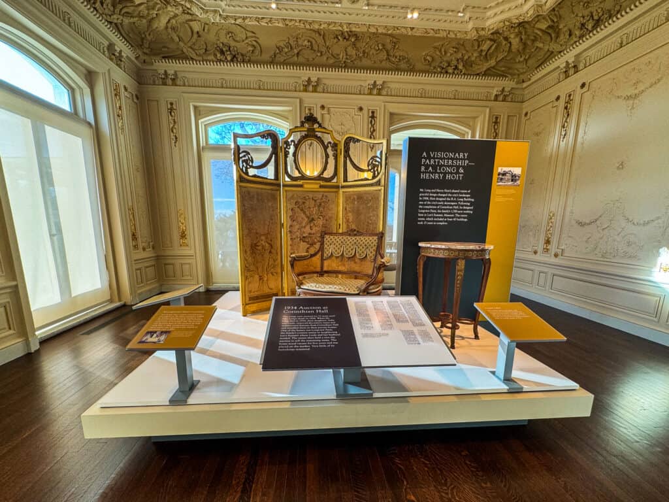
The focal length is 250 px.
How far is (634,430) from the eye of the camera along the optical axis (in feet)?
5.64

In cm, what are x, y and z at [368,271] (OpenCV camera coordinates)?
(47, 28, 335)

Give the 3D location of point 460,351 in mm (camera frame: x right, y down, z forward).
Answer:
(1154, 916, 2252)

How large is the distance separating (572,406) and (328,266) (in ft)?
8.60

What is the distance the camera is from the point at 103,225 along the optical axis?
3.88 metres

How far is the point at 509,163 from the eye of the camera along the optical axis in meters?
2.65

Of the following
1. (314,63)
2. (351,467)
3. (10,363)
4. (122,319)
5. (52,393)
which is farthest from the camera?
(314,63)

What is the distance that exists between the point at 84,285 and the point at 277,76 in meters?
4.69

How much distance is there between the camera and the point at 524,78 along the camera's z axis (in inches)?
191

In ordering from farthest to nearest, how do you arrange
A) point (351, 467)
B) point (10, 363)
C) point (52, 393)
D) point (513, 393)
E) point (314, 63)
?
point (314, 63) > point (10, 363) > point (52, 393) > point (513, 393) > point (351, 467)

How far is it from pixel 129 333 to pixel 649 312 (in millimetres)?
6613

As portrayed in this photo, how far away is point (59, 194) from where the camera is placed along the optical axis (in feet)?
10.5

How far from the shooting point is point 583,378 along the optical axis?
2293mm

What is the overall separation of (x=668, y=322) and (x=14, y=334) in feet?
24.1

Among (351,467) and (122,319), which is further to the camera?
(122,319)

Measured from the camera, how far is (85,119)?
365cm

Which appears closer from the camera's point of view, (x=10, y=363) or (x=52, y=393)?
(x=52, y=393)

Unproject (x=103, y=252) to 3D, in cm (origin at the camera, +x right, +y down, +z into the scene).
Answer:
(-366, 3, 391)

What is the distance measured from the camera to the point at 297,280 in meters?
3.05

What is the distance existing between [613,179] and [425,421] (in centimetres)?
448

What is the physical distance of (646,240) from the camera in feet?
10.5

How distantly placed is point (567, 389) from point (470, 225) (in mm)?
1627

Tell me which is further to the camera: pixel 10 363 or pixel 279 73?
pixel 279 73
